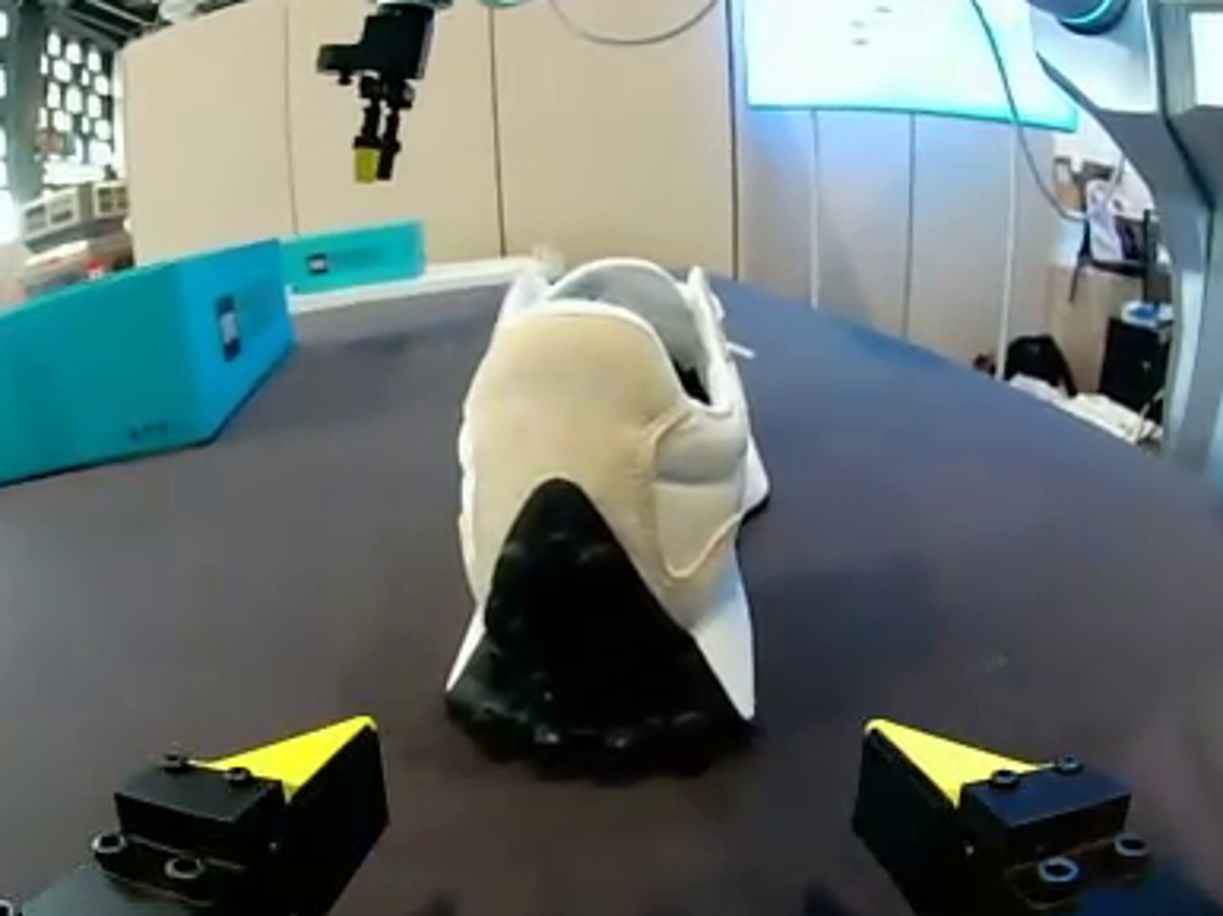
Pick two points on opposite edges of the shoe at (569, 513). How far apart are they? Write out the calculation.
Actual size ~ 7.2 cm
Opposite edges: (463, 508), (738, 522)
Size in pixels = sqrt((738 - 463)**2 + (522 - 508)**2) = 275 px
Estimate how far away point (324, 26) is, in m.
1.821
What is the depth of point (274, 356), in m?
0.647
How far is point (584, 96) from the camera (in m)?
2.019
